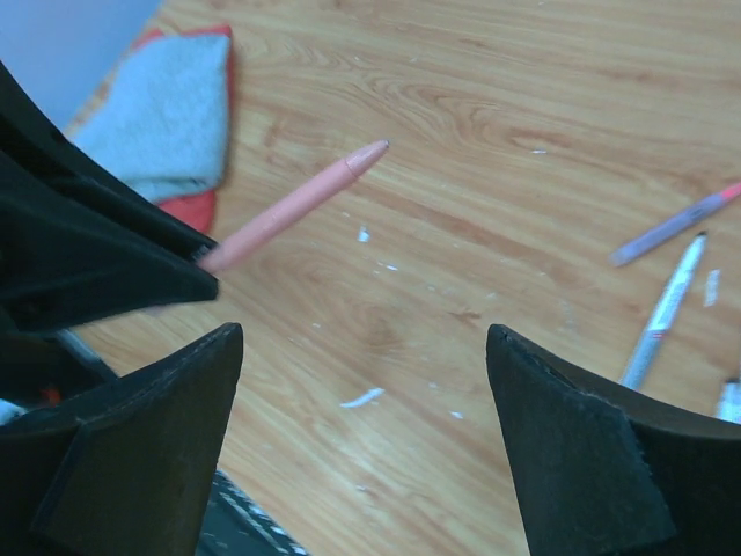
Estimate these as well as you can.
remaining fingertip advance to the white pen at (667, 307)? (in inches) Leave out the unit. 3.5
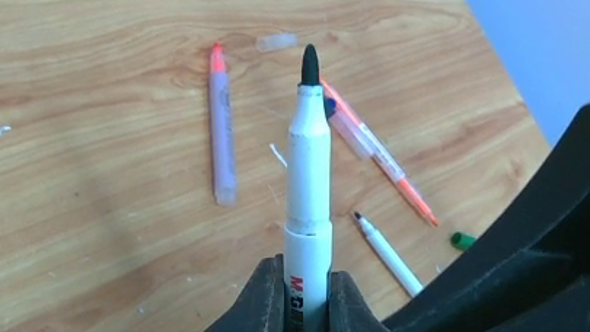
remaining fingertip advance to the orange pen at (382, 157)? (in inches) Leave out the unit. 8.0
